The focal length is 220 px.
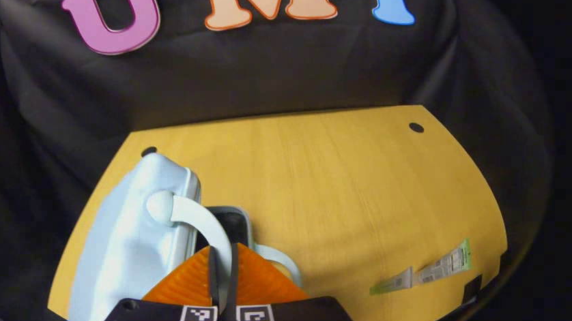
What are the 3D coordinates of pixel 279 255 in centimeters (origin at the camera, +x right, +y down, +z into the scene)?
(-0.2, 17.2, 32.1)

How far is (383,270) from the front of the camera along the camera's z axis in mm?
322

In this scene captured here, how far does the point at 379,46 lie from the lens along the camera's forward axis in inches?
20.00

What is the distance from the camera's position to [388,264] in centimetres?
33.1

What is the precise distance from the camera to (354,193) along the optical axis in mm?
452

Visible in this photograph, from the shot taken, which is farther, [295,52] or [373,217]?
[295,52]

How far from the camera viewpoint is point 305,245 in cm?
37.0

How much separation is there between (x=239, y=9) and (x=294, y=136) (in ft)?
1.315

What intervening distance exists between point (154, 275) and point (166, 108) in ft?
1.931

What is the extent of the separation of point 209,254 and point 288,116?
595mm

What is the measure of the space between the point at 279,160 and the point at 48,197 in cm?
89.2

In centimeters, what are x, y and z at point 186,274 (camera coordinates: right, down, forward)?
(-4.8, 7.0, 9.2)

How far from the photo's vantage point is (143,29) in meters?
0.356

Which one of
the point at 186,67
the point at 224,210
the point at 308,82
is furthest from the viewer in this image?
the point at 308,82

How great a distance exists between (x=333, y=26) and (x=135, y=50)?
0.524 meters

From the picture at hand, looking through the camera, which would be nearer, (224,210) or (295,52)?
(224,210)

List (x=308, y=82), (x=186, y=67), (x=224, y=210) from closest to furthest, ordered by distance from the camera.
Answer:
1. (x=224, y=210)
2. (x=186, y=67)
3. (x=308, y=82)

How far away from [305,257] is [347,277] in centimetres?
9.0

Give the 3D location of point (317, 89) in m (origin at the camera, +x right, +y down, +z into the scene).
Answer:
(0.102, -0.231, 0.609)

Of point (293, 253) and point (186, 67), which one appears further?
point (186, 67)

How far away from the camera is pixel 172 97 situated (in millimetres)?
540

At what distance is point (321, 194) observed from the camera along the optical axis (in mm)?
455

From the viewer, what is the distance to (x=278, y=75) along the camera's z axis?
1.815 ft
